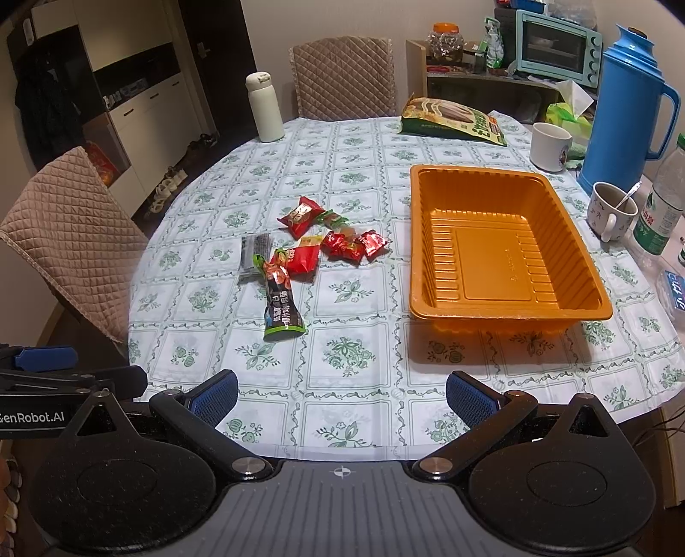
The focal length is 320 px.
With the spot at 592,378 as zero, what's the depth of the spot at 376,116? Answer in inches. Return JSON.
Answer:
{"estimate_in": 38.2}
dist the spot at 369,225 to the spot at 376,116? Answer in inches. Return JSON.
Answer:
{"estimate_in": 40.7}
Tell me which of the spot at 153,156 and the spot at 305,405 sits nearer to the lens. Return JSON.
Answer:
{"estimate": "spot at 305,405"}
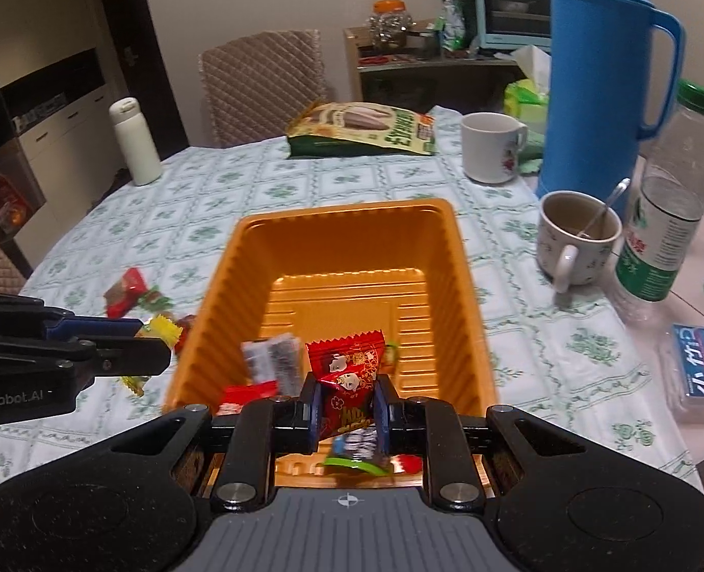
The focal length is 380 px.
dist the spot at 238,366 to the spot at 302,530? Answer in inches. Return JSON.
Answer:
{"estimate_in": 10.6}
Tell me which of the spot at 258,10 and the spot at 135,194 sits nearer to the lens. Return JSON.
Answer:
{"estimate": "spot at 135,194"}
